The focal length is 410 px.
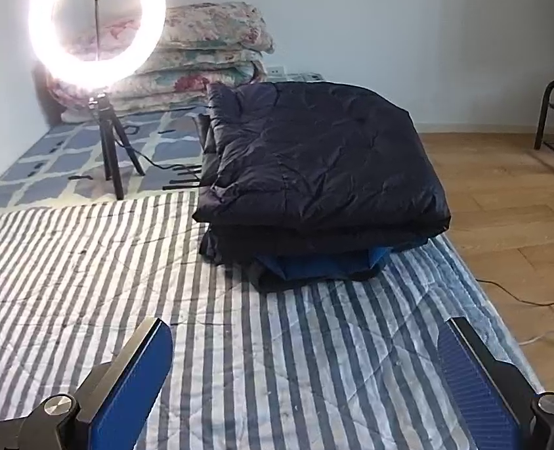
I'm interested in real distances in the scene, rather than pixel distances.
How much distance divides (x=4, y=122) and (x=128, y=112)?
42.2 cm

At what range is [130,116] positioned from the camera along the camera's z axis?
1210 mm

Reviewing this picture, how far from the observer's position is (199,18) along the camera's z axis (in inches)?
44.74

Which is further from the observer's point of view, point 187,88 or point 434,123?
point 434,123

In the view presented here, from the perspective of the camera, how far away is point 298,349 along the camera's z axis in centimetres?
42.1

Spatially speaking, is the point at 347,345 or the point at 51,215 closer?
the point at 347,345

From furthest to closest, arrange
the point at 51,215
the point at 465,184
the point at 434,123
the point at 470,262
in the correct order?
the point at 434,123 → the point at 465,184 → the point at 470,262 → the point at 51,215

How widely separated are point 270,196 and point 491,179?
1289 millimetres

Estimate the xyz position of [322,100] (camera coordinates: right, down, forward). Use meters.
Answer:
(0.074, -0.204, 0.645)

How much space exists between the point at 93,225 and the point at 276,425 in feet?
1.588

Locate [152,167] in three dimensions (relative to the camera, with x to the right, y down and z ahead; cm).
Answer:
(-27.7, -12.6, 86.7)

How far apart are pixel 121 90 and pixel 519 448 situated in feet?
4.456

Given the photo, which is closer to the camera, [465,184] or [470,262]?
[470,262]

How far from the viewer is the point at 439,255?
54.8 cm

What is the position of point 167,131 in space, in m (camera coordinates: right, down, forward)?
(-0.306, -0.256, 1.073)

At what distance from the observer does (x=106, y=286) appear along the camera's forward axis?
20.69 inches

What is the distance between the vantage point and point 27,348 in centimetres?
42.1

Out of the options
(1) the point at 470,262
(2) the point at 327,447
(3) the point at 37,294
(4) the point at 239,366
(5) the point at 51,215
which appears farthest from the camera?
(1) the point at 470,262

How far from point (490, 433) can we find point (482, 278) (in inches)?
40.50

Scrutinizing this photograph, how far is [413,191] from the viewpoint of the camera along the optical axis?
487 mm

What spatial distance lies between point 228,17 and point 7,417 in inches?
46.46

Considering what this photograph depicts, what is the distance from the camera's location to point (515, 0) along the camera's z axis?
4.850 ft

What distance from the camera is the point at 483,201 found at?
1298 millimetres
